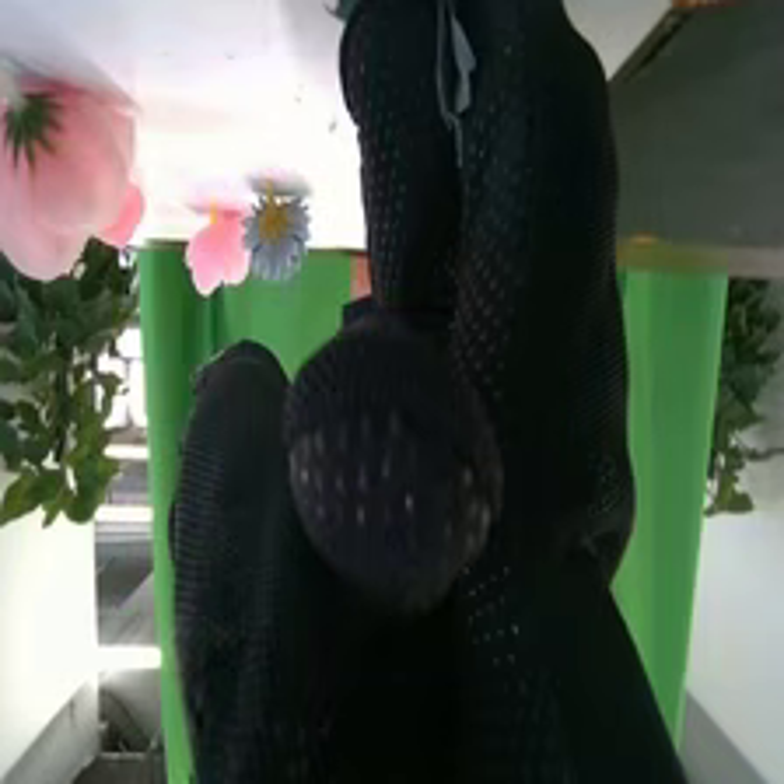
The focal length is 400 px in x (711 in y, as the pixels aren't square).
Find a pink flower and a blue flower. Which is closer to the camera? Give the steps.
Pink flower: at (215, 257), depth: about 25.0 cm
Blue flower: at (278, 229), depth: about 20.3 cm
Compare the depths: 20.3 < 25.0
Answer: blue flower
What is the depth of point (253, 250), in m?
0.20
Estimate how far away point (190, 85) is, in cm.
12.1
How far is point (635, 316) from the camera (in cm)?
136.2
